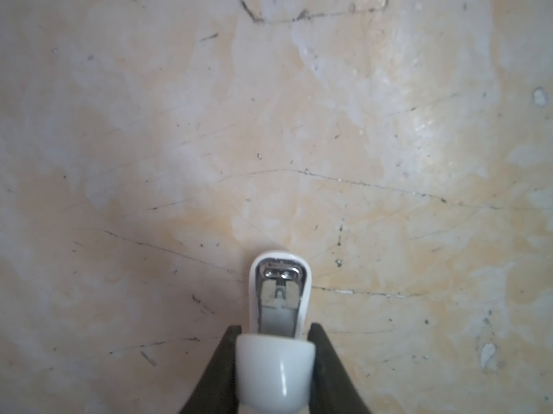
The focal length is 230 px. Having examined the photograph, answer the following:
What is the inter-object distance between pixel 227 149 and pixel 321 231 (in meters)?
0.058

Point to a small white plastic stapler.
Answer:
(279, 286)

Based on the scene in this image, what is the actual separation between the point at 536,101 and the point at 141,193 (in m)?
0.180

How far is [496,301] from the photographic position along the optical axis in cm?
12.4

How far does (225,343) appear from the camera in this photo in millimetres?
80

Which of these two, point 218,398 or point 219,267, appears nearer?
point 218,398

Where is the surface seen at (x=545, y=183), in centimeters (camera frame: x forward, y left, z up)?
(10.7, -12.3, 1.0)

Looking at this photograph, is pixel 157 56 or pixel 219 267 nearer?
pixel 157 56

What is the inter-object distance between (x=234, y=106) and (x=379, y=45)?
2.53 inches

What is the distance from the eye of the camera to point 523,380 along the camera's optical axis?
137mm

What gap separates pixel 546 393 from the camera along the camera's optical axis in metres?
0.139

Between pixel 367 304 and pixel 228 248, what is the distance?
0.080 meters

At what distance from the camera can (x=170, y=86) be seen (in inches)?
3.97

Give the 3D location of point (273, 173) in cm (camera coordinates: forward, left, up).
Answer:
(11.0, 0.1, 1.5)

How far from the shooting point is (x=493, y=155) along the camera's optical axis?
105mm

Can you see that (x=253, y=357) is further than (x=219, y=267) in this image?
No

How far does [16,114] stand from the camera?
0.347 ft

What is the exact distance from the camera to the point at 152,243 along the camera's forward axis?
12.1cm
